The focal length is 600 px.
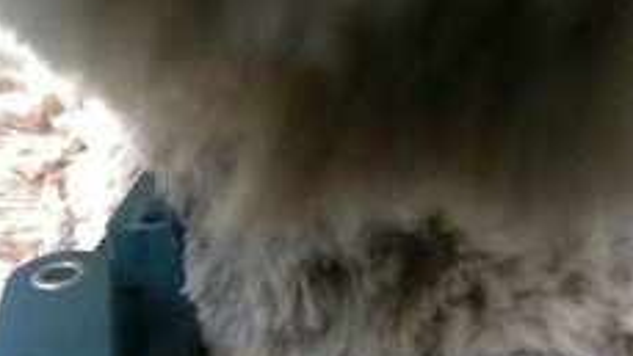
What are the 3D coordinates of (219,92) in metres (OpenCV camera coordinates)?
(-0.010, -0.009, 0.065)

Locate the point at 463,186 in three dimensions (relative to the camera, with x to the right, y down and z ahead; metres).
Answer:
(0.015, 0.001, 0.062)

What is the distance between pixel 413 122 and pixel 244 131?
19 millimetres

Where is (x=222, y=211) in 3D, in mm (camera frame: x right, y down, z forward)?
(-11, 4, 73)

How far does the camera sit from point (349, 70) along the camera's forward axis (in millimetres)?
59

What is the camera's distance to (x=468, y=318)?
2.42 inches

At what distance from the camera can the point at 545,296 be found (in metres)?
0.061

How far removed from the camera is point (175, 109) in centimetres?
6.9

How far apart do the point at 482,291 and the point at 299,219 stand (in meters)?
0.021

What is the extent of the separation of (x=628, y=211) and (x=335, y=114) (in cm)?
3.2

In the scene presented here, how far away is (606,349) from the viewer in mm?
59

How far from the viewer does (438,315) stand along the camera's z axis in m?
0.063

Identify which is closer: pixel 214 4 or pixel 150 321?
pixel 214 4

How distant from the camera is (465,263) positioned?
0.063m

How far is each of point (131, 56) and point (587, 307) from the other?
5.5 centimetres

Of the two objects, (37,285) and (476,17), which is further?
(37,285)

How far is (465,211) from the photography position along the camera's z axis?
0.205 feet

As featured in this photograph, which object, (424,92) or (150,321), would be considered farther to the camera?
(150,321)

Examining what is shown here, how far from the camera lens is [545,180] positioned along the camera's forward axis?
0.060 metres
